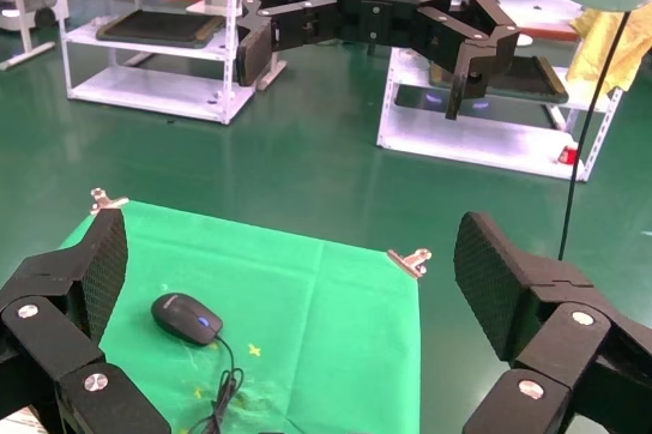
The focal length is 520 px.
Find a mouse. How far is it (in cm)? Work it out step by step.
Position in the image: (181, 314)
Opposite edges: (156, 301), (216, 335)
Size in the image = √((216 - 156)² + (335 - 301)²) = 69 px
Real size ≈ 9.1 cm
Distance from the camera = focal length × real size / size in the image = 520 × 9.1 / 69 = 68.6 cm
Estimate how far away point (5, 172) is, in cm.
223.7
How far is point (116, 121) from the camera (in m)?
2.64
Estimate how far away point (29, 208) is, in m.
2.04
